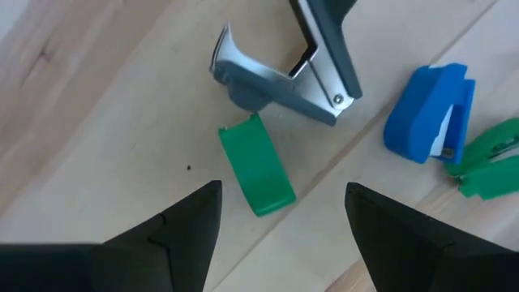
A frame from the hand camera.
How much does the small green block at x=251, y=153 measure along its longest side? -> 3.6 cm.
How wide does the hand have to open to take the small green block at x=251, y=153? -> 1.7 cm.
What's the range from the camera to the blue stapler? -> 9.9 cm.
